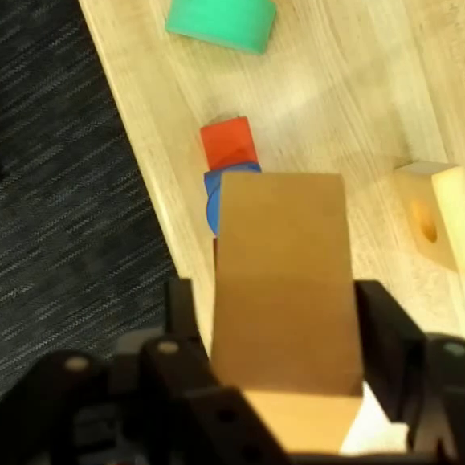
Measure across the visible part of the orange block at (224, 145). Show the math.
Physical size ≈ 3.7 cm
Edges: (205, 150), (252, 138)
Apparent size = √((252 − 205)² + (150 − 138)²) = 49 px
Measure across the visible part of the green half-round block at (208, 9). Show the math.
Physical size ≈ 7.6 cm
Edges: (173, 0), (271, 26)
Apparent size = √((271 − 173)² + (26 − 0)²) = 101 px
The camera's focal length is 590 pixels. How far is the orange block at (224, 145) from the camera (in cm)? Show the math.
Depth = focal length × physical size / apparent size = 590 × 3.7 / 49 = 44.6 cm
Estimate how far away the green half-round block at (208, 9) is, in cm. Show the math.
Depth = focal length × physical size / apparent size = 590 × 7.6 / 101 = 44.4 cm
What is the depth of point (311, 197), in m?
0.17
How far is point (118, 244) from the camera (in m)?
1.48
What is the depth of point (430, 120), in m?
0.47
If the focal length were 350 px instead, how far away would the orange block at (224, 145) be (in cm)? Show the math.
Depth = focal length × physical size / apparent size = 350 × 3.7 / 49 = 26.4 cm
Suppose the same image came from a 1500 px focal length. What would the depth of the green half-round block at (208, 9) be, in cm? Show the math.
Depth = focal length × physical size / apparent size = 1500 × 7.6 / 101 = 112.9 cm
